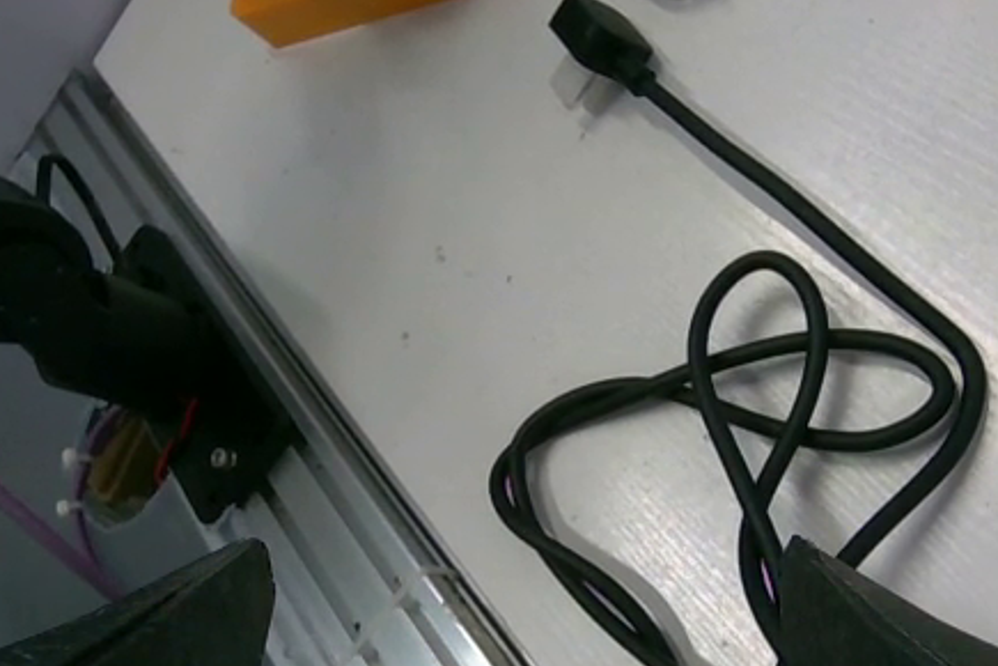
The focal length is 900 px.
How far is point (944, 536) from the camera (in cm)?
27.7
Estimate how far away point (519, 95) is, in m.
0.41
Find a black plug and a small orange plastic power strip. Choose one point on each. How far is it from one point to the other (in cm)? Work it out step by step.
Black plug: at (604, 42), depth ~ 35.2 cm
Small orange plastic power strip: at (297, 8), depth ~ 47.6 cm
Difference across the image ~ 17.4 cm
Depth difference = 47.6 - 35.2 = 12.4 cm
Straight-line distance = sqrt(difference across the image**2 + depth difference**2) = sqrt(17.4**2 + 12.4**2) = 21.4 cm
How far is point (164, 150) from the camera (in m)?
0.56
